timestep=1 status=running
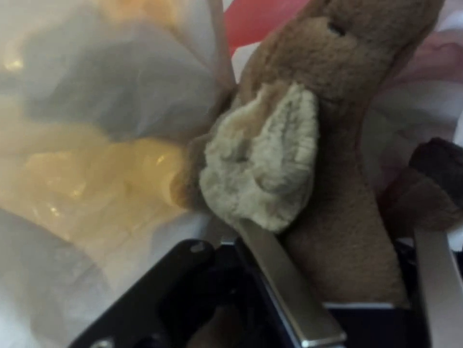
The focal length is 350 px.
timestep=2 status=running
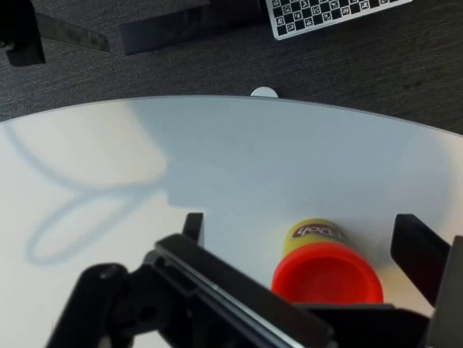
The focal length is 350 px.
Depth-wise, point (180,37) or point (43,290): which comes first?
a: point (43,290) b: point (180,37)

a

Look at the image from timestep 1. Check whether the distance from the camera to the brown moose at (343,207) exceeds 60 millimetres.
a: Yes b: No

a

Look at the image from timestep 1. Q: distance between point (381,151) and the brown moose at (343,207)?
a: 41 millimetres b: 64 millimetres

b

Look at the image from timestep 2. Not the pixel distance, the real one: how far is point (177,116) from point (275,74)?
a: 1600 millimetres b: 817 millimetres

b

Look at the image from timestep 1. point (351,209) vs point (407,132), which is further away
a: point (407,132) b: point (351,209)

a

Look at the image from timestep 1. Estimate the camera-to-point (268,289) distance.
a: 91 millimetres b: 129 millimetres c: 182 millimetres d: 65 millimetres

a

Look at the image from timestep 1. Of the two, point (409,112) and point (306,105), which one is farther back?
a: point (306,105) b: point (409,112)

b

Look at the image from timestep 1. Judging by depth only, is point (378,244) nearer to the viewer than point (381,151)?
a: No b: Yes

b

